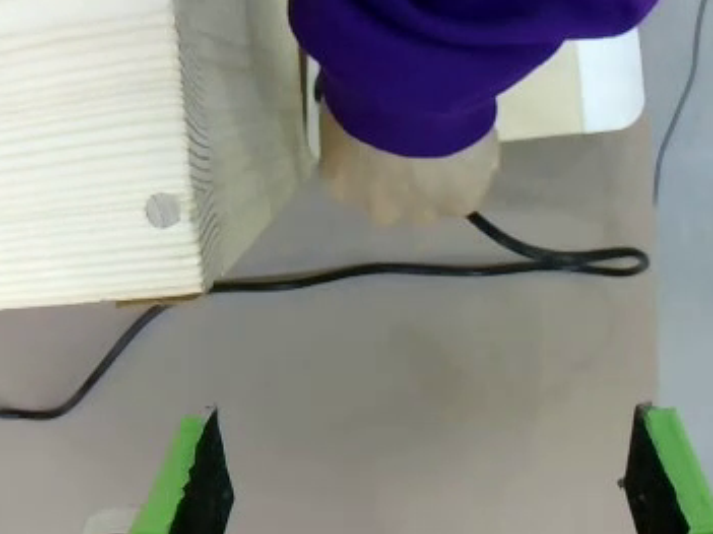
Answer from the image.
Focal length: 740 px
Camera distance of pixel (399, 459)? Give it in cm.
53.7 cm.
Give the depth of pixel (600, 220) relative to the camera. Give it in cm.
49.5 cm.
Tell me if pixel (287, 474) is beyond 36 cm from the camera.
Yep.
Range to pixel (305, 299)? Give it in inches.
20.2 in.
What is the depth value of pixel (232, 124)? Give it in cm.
20.6 cm.
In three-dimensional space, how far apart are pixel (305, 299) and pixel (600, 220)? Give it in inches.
8.4 in.
